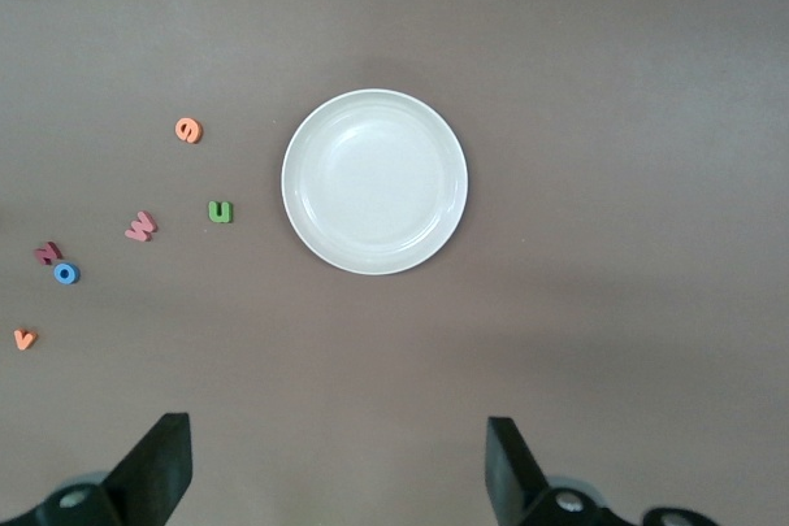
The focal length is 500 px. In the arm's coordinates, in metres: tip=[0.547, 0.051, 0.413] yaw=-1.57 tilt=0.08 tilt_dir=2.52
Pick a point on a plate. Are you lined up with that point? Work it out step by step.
Plate: pixel (375, 177)
Where the gripper would land: (380, 230)
Offset right in the image ≈ -0.005 m
Offset up in the image ≈ 0.060 m
Image right, in the arm's axes = (cos(yaw), sin(yaw)) = (cos(-1.57), sin(-1.57)) = (0.001, -1.000)
Image up, in the arm's axes = (-sin(yaw), cos(yaw)) = (1.000, 0.001)
Move = offset right · image right + offset up · image up = -0.005 · (0.001, -1.000) + 0.060 · (1.000, 0.001) = (0.060, 0.005) m
Goal = tip + move = (0.547, 0.051) + (0.060, 0.005) = (0.607, 0.056) m
Length of the move = √(0.060² + 0.005²) = 0.060 m
Lined up (within 0.02 m)? 0.060 ≥ 0.02, so no
